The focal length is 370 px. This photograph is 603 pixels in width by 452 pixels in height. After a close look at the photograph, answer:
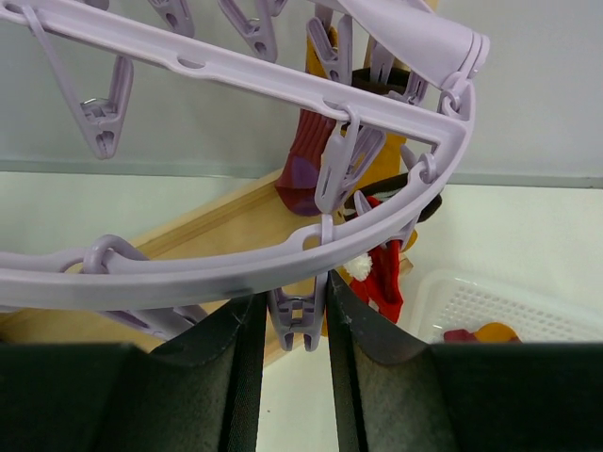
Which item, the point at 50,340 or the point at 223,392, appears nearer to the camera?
the point at 223,392

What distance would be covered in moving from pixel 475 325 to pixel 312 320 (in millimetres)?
412

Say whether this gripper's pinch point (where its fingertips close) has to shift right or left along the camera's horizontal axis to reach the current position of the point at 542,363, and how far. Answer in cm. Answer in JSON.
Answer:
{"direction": "right", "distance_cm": 2.4}

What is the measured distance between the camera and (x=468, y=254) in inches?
22.35

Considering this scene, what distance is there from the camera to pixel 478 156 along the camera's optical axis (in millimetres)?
617

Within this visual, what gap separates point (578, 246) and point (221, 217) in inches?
22.26

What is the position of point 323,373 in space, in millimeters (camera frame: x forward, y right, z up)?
(478, 31, -191)

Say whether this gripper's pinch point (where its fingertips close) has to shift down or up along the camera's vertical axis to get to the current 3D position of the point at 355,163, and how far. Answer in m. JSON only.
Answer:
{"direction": "up", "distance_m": 0.052}

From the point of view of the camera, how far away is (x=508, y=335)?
45.6 centimetres

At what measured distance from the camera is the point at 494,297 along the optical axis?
0.437 m

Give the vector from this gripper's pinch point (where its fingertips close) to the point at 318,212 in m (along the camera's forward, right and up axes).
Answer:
(0.435, 0.032, 0.044)

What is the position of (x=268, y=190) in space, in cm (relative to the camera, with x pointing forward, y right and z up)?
(57.9, -4.8, 5.7)

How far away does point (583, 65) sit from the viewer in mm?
467

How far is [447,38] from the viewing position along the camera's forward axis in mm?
178

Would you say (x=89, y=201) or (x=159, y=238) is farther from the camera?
(x=89, y=201)

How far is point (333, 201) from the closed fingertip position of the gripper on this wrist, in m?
0.060

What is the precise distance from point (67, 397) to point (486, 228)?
0.646m

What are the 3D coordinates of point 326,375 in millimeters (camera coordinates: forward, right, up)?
(477, 34, -193)

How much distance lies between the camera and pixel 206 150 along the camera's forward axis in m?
0.618

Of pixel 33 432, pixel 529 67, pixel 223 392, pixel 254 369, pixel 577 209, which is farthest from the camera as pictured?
pixel 577 209

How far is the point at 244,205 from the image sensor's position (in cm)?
57.6

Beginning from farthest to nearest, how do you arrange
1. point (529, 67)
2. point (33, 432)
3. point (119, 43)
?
point (529, 67), point (119, 43), point (33, 432)

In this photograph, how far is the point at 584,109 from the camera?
20.77 inches

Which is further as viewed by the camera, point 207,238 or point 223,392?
point 207,238

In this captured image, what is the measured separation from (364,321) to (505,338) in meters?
0.453

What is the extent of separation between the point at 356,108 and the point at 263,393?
1.361 feet

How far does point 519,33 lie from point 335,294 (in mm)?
476
